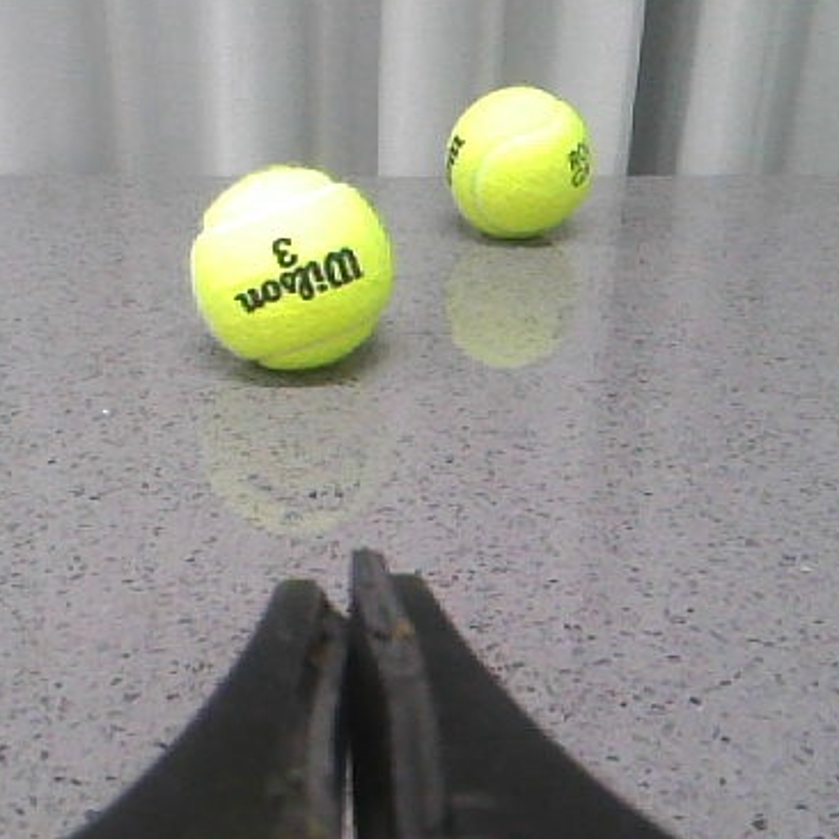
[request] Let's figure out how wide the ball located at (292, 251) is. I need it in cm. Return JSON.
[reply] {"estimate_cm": 6.4}
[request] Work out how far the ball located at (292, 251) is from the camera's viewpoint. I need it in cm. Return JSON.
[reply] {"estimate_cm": 34.9}
